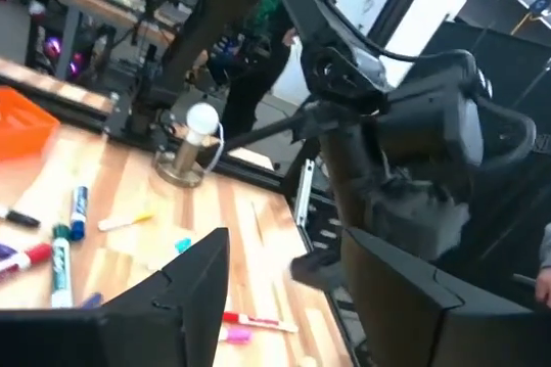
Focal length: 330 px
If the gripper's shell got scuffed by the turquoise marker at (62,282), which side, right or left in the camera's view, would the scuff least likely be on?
Right
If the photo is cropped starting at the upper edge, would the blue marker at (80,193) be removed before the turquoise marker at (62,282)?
Yes
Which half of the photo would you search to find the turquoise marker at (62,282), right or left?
Left
